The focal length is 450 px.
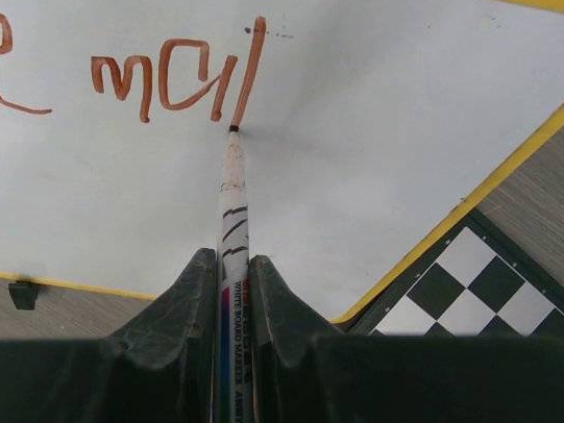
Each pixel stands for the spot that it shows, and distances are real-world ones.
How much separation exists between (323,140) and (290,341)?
111 millimetres

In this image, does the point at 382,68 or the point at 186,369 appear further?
the point at 382,68

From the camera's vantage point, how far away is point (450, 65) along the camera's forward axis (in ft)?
0.48

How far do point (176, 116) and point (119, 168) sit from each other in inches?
1.87

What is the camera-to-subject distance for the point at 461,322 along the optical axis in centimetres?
37.7

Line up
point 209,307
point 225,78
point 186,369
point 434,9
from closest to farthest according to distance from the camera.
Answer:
point 186,369 → point 209,307 → point 434,9 → point 225,78

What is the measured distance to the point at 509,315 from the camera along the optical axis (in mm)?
382

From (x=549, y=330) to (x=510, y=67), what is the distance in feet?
1.05

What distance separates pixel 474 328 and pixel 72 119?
34.5 centimetres

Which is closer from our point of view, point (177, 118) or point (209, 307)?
point (209, 307)

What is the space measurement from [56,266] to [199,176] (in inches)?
6.31

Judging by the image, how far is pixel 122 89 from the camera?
0.16 m

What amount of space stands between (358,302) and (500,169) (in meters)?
0.15

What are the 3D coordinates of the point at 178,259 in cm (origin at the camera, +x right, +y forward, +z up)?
(-6.5, 27.8, -3.0)

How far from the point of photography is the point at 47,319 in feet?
1.16

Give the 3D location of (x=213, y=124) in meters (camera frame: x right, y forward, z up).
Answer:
(-0.027, 0.172, 0.034)

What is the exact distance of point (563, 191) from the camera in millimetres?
389

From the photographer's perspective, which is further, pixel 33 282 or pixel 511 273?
pixel 511 273

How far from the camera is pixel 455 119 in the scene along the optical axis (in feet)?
0.54

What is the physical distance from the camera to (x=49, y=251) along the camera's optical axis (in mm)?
278

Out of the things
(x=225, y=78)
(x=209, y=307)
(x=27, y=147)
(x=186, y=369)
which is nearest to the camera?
(x=186, y=369)

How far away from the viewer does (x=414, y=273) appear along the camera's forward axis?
1.195ft

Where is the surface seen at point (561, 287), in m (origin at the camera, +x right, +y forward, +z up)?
(0.226, 0.386, -0.061)
